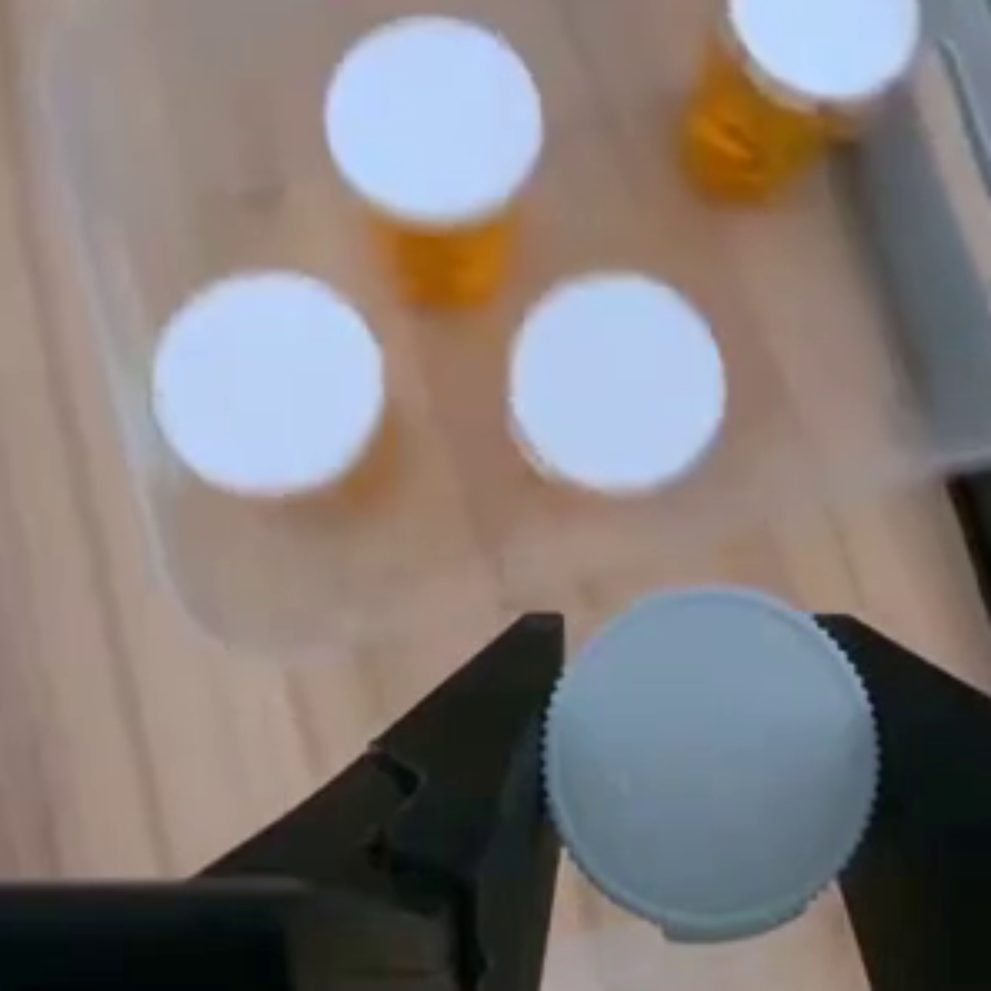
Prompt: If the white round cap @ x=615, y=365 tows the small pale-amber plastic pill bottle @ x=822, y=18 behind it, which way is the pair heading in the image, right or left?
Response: Left.

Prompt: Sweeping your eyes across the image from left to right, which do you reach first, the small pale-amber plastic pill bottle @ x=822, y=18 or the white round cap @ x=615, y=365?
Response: The white round cap.

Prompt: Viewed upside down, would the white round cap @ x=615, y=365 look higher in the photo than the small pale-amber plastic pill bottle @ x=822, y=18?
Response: Yes.

